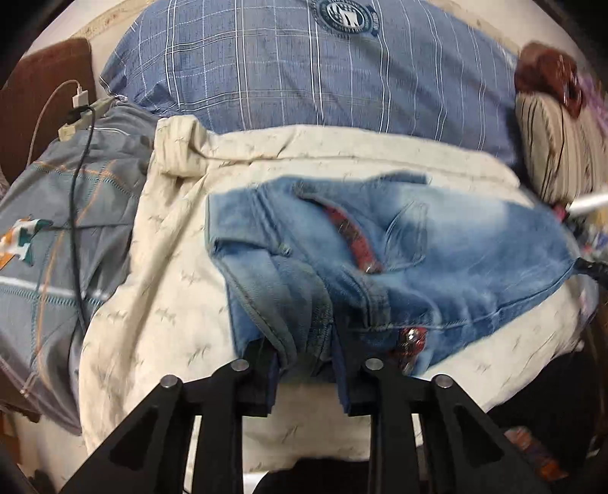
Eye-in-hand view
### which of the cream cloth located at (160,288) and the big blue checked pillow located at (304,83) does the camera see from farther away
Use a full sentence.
Of the cream cloth located at (160,288) and the big blue checked pillow located at (304,83), the more remote from the camera is the big blue checked pillow.

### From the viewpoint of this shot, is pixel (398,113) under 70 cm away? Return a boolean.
True

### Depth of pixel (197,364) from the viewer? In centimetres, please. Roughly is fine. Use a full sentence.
The estimated depth of pixel (197,364) from the camera is 17 cm.

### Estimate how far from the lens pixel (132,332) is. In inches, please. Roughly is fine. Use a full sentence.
Seen from the camera, pixel (132,332) lies at a depth of 6 in.

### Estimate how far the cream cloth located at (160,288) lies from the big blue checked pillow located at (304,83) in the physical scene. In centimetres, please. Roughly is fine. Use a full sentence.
The Euclidean distance from the big blue checked pillow located at (304,83) to the cream cloth located at (160,288) measures 43 cm.

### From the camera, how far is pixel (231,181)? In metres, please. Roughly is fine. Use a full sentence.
Pixel (231,181) has a depth from the camera of 0.31 m.

